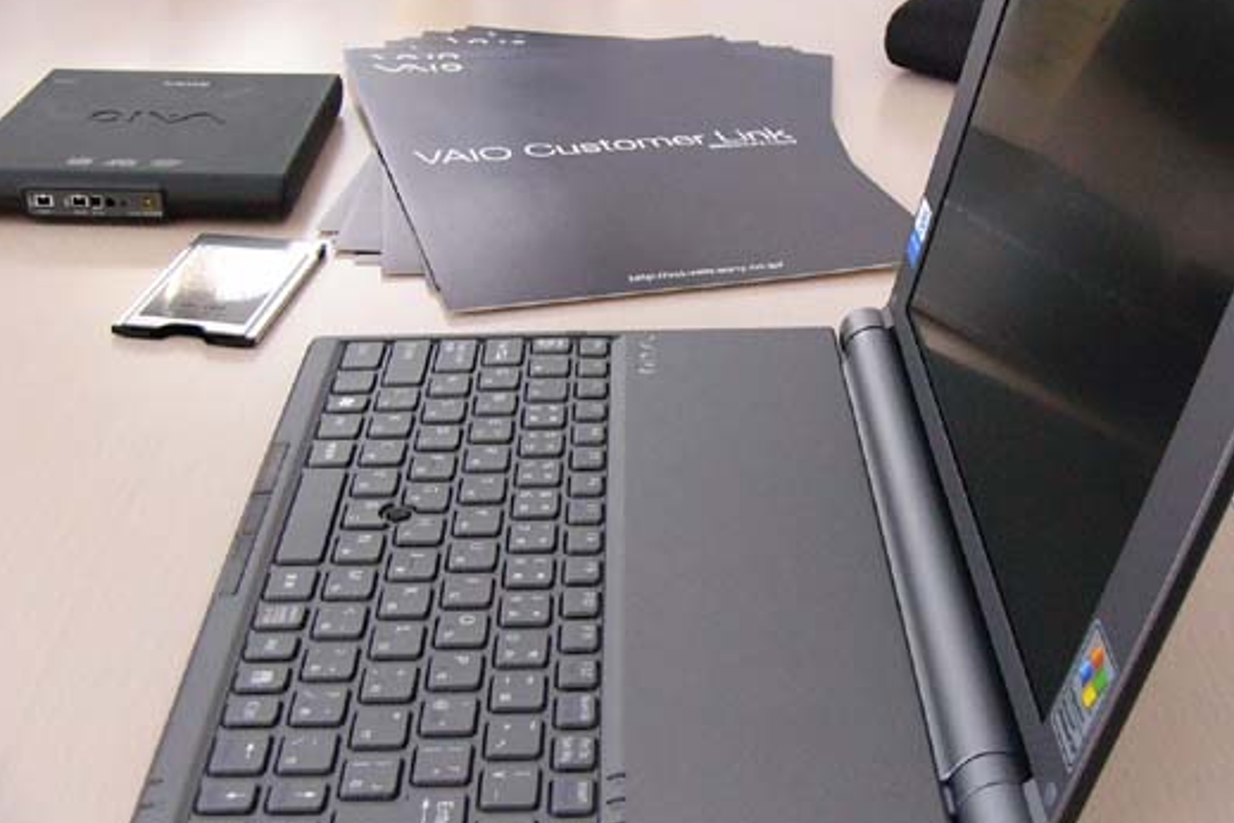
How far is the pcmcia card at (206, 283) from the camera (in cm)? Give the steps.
Edges: (112, 328), (326, 245)
Physical size ≈ 8.8 cm
Size in pixels = sqrt((326 - 112)^2 + (328 - 245)^2) = 230 px
Focal length ≈ 1540 px
Depth = focal length * physical size / size in pixels = 1540 * 8.8 / 230 = 58.9 cm
